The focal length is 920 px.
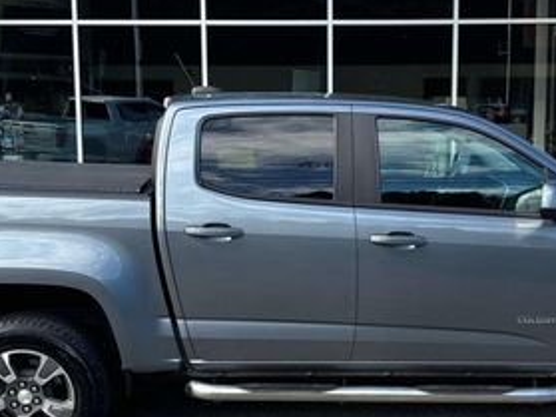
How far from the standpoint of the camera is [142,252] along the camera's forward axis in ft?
14.9

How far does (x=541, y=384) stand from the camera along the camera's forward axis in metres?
5.12

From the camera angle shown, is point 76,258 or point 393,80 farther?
point 393,80

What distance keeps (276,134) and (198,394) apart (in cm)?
137

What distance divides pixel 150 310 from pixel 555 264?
2028 mm

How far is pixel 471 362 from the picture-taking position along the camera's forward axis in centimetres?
463

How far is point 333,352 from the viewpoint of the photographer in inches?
182

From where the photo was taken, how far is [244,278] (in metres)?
4.54

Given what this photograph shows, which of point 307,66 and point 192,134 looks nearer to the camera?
point 192,134

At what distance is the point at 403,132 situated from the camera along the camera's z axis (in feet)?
15.5

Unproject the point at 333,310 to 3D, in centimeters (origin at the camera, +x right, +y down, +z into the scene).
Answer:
(28, 51, 458)

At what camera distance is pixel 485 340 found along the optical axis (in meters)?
4.59

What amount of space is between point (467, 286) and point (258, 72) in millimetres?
7856

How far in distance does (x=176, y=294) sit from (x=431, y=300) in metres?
1.27

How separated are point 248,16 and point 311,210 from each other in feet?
25.4

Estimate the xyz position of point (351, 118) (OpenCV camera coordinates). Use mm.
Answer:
(382, -462, 4725)

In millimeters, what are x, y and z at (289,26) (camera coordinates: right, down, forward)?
(161, -2341, 11901)

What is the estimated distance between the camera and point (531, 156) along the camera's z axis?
15.3ft

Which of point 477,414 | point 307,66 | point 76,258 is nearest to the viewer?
point 76,258

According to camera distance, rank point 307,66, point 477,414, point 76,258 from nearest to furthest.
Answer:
point 76,258 → point 477,414 → point 307,66

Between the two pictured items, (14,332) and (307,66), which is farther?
(307,66)

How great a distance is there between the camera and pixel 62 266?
4480 millimetres

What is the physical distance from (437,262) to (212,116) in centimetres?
139
